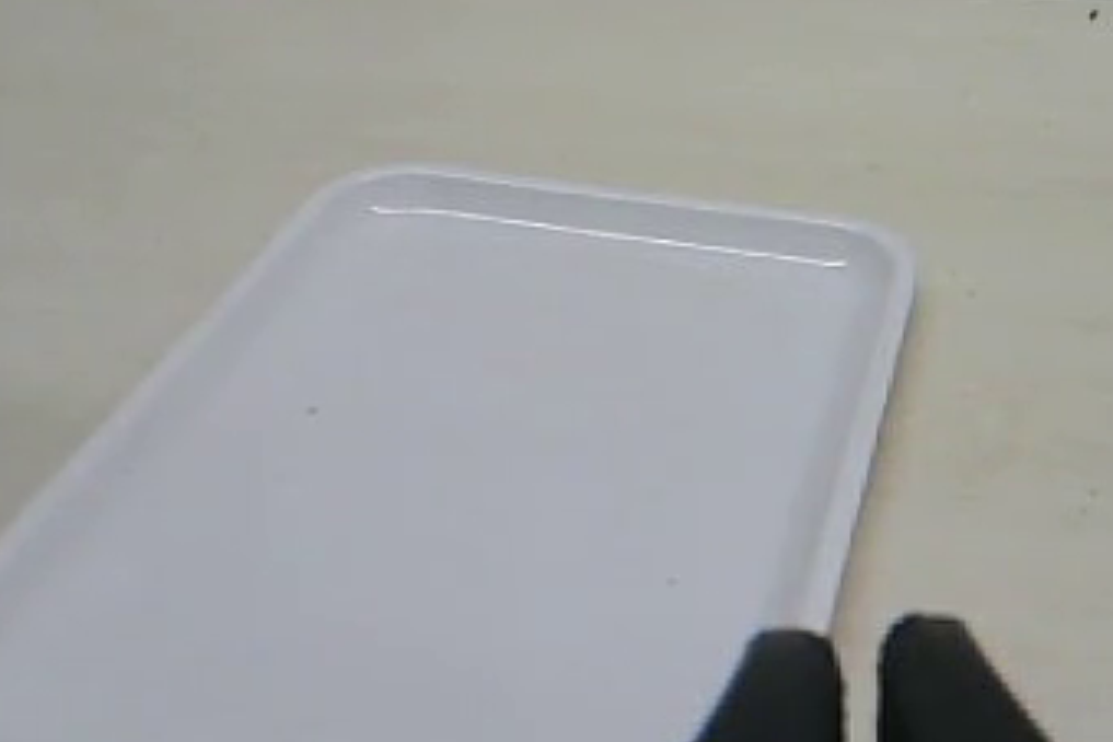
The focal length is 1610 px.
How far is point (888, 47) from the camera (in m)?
0.646
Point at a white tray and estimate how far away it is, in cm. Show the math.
Location: (408, 576)
Edges: (82, 449), (836, 582)
Size in the image = √((836 - 82)² + (582 - 449)²) = 766 px
Real size ≈ 19.6 cm
Distance from the camera = focal length · real size / size in the image = 1610 · 19.6 / 766 = 41.2 cm
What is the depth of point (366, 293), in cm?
49.2
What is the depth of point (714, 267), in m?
0.510
